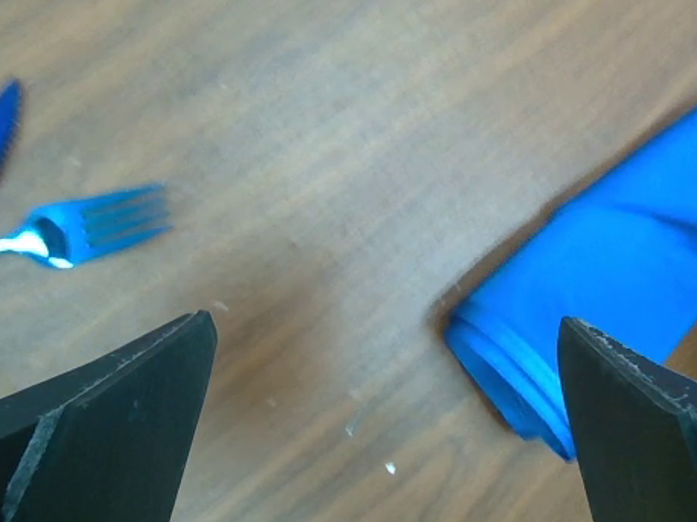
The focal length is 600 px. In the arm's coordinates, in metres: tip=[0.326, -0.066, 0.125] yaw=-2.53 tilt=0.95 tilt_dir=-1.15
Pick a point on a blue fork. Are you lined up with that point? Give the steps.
Blue fork: at (63, 235)
Going straight down, the gripper lands at: (326, 308)
Offset right in the image ≈ -0.101 m
Offset up in the image ≈ 0.028 m
Image right, in the arm's axes = (cos(yaw), sin(yaw)) = (cos(-2.53), sin(-2.53)) = (-0.819, -0.574)
Image up, in the arm's axes = (-sin(yaw), cos(yaw)) = (0.574, -0.819)
Move = offset right * image right + offset up * image up = -0.101 * (-0.819, -0.574) + 0.028 * (0.574, -0.819) = (0.099, 0.035) m
New position = tip + move = (0.326, -0.066) + (0.099, 0.035) = (0.425, -0.031) m
Distance to move = sqrt(0.099^2 + 0.035^2) = 0.105 m
Lined up (within 0.02 m)? 0.105 >= 0.02, so no
